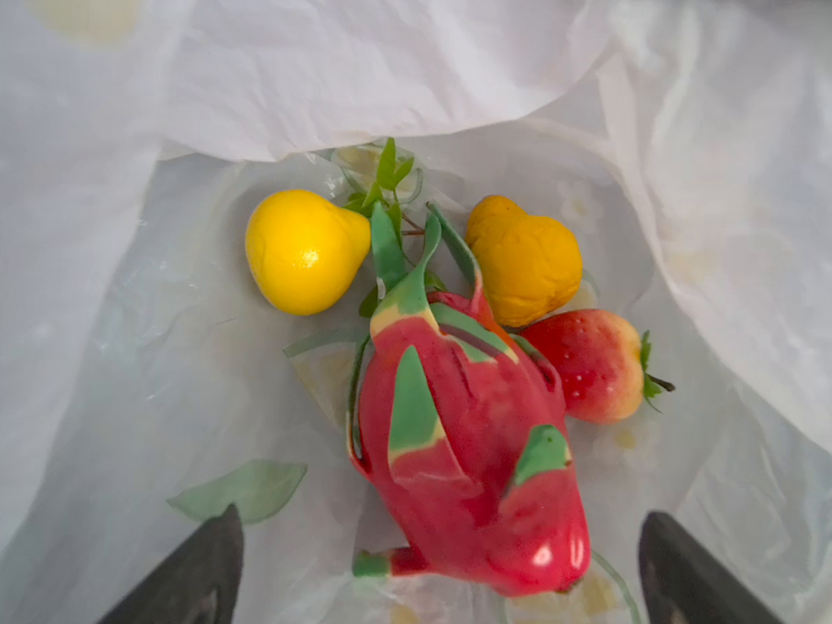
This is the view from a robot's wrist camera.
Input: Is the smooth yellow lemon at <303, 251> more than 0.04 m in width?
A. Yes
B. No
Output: A
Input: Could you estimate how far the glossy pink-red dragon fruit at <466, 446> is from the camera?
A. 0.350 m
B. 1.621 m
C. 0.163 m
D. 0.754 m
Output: C
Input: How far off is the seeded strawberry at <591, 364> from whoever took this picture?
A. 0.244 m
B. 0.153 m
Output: A
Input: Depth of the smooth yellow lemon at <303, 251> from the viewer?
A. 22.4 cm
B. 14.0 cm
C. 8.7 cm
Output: A
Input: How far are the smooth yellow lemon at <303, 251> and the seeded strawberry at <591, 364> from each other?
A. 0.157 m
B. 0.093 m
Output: A
